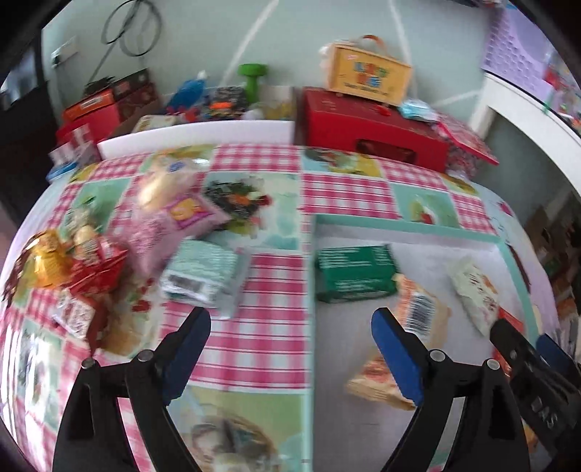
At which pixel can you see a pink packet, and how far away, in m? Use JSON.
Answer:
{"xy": [170, 225], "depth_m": 0.184}

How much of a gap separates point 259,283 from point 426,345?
0.147 m

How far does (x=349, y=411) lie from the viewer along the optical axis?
13.2 centimetres

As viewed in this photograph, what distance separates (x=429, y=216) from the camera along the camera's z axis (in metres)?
0.266

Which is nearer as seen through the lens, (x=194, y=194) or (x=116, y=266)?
(x=116, y=266)

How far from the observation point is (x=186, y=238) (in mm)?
194

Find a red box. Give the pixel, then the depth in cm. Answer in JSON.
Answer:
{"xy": [374, 127], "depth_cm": 37.2}

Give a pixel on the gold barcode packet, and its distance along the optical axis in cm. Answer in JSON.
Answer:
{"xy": [417, 320], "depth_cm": 13.4}

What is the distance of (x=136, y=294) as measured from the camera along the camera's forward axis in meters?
0.175

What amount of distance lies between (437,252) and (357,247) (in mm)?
123

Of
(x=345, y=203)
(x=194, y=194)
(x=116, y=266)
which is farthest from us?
(x=345, y=203)

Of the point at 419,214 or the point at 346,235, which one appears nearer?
the point at 346,235

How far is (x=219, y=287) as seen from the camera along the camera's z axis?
162 mm

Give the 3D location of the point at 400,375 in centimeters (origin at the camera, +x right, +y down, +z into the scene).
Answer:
(4.6, 5.2, 7.3)

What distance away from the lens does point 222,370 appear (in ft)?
0.486

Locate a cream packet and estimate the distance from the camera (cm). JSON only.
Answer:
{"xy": [476, 290], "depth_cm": 17.5}

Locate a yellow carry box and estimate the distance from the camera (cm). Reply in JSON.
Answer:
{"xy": [367, 73], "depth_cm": 39.0}

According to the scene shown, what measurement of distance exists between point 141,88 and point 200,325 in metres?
0.698

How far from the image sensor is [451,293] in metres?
0.194

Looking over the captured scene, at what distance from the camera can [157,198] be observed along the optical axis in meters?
0.200

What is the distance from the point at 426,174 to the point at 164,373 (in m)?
0.409

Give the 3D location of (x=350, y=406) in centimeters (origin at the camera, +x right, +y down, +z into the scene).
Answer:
(4.6, 11.9, 13.5)

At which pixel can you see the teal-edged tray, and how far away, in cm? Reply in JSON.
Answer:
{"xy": [399, 223], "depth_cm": 21.7}
